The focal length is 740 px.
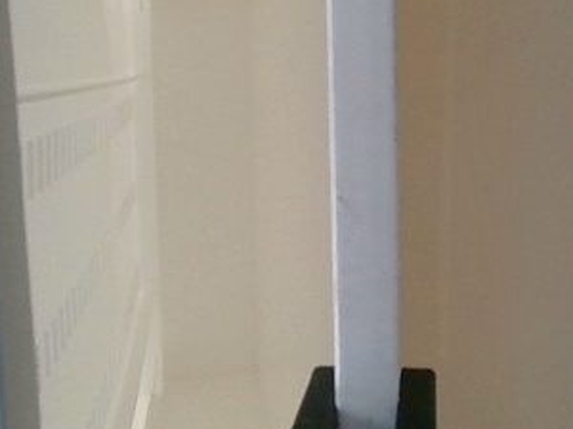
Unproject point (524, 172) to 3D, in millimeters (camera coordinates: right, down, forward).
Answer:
(69, -12, 208)

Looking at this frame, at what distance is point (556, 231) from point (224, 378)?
330 millimetres

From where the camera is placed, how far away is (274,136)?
0.452m

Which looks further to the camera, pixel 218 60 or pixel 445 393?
pixel 218 60

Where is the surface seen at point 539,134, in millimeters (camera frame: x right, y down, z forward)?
(70, -22, 196)

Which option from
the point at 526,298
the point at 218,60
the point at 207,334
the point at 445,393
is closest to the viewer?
the point at 526,298

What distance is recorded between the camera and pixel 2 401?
13.1cm

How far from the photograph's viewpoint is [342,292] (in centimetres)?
13.4

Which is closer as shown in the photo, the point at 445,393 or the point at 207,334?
the point at 445,393

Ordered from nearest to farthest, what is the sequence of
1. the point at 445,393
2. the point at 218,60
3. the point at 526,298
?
the point at 526,298 < the point at 445,393 < the point at 218,60

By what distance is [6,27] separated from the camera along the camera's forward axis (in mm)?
131

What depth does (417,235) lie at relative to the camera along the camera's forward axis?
0.979 ft

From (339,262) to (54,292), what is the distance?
0.249 feet

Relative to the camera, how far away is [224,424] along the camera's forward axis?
0.472 metres

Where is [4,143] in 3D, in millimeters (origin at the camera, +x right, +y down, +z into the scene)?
(-45, -12, 130)

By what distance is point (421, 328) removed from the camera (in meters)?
0.312

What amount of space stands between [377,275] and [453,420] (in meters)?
0.173

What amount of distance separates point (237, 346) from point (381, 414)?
35.1 cm

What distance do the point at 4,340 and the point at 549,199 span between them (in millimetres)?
133

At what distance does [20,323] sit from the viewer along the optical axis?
0.449ft

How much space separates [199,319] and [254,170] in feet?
0.325

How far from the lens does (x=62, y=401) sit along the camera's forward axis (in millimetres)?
179
